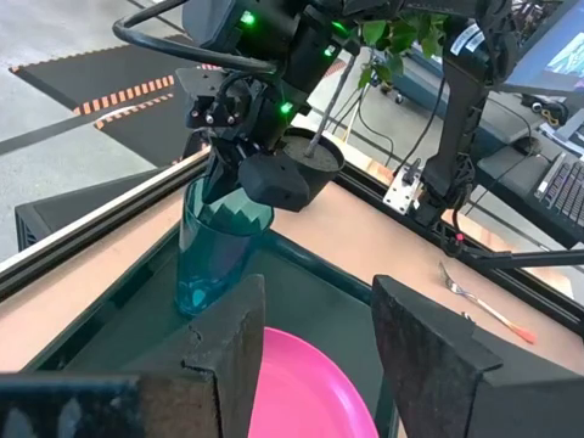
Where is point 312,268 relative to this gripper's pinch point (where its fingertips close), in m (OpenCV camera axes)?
(0.024, 0.058, 0.516)

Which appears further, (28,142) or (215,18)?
(28,142)

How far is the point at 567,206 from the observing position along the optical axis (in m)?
1.020

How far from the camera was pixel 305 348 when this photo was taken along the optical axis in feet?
1.543

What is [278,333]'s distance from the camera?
46.8 cm

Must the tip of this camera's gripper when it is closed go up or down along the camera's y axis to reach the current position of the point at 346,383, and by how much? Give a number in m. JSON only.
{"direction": "down", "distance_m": 0.169}

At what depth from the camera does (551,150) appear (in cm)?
131.3

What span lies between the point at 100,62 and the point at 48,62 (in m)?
0.335

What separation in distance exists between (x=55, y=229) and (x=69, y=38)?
2582 mm

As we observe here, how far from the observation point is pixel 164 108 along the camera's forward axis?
2589 mm

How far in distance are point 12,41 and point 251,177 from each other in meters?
3.012

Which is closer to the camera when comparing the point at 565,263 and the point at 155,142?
the point at 565,263

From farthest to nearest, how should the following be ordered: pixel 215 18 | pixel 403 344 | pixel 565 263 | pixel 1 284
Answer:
pixel 565 263 > pixel 1 284 > pixel 215 18 > pixel 403 344

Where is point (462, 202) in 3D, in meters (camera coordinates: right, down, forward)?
(0.330, -0.032, 0.769)

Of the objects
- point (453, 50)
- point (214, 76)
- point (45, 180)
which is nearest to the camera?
point (214, 76)

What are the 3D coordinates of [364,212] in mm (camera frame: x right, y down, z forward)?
(153, -14, 844)

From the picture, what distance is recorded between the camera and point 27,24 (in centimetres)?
272.5

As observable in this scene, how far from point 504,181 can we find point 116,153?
1.840m

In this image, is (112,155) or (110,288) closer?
(110,288)

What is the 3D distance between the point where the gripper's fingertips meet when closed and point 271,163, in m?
0.269

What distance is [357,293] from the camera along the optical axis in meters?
0.617

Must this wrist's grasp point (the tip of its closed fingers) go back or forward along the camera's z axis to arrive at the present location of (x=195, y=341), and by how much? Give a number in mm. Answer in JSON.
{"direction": "back", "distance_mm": 42}

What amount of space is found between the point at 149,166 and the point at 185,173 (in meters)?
1.539

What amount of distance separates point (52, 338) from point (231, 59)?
0.349 m

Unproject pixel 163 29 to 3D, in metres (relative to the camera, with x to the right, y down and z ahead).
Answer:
(-1.133, -1.667, 3.453)

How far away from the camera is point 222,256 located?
0.424m

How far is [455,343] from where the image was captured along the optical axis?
0.067 m
